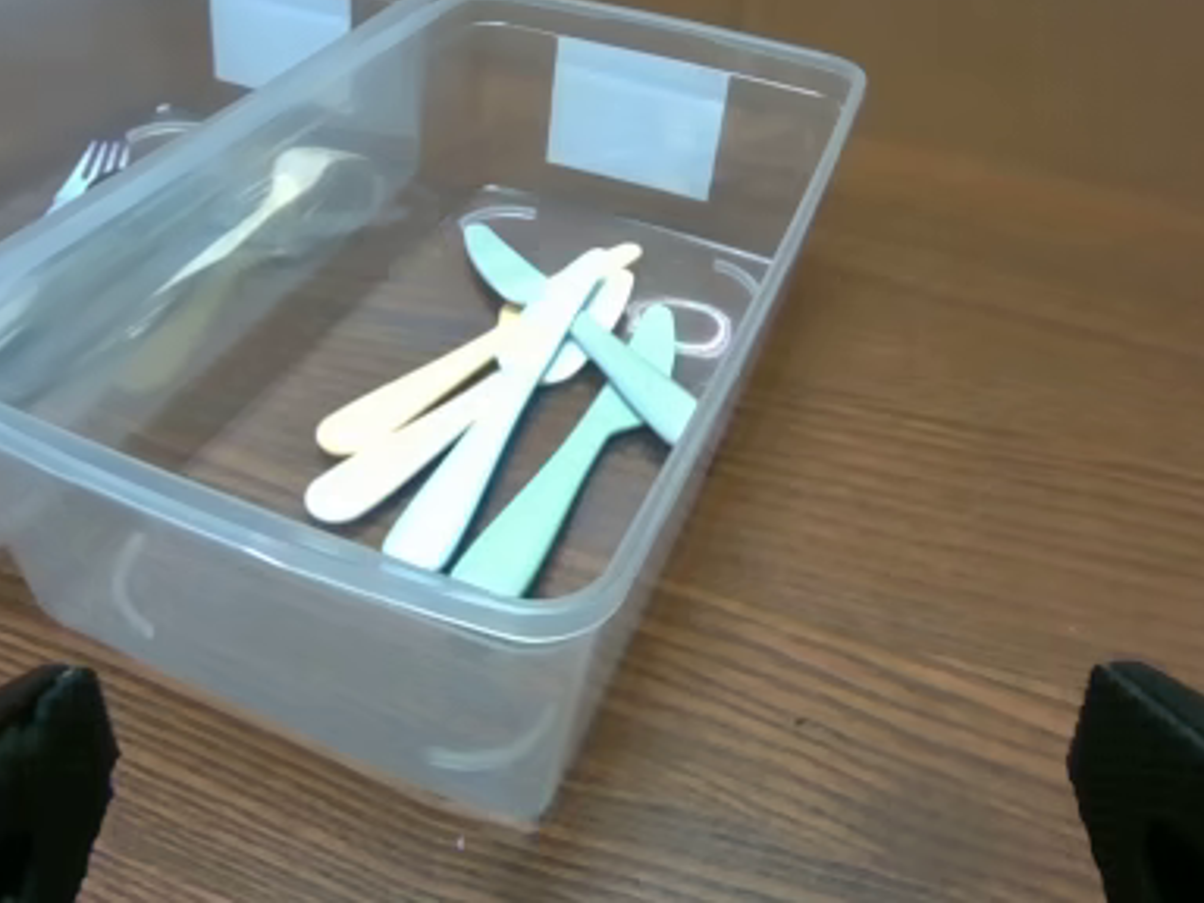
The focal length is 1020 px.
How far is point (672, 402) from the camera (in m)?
0.367
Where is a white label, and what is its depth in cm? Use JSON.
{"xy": [634, 123], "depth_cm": 46.7}
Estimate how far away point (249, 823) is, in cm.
24.9
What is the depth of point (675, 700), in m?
0.286
